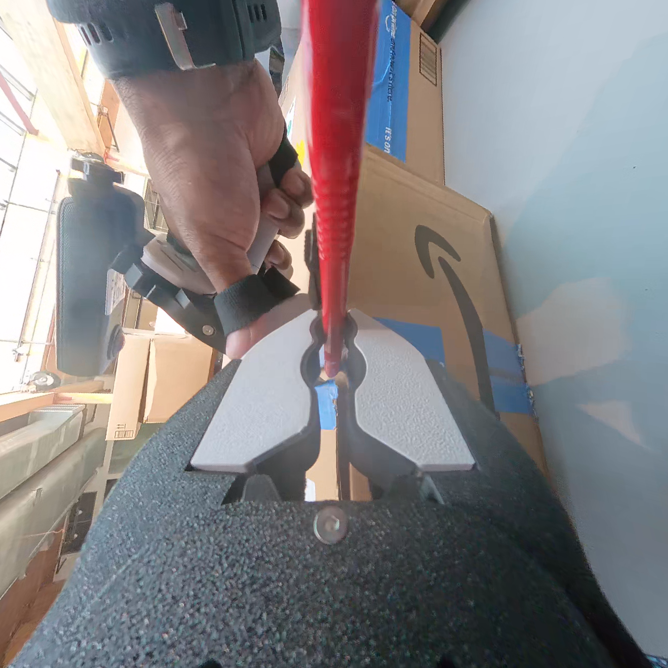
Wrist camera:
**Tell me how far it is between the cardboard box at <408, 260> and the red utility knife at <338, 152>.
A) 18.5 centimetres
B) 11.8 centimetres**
A)

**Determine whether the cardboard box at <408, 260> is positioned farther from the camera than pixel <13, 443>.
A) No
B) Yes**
A)

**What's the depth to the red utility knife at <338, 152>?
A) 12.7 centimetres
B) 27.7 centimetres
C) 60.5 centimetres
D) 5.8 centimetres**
D)

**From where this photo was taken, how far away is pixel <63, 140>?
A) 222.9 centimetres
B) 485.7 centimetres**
B)

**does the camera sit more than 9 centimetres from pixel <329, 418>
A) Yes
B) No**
A)

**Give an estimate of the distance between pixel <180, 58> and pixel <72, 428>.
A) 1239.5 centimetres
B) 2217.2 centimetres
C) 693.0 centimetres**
C)

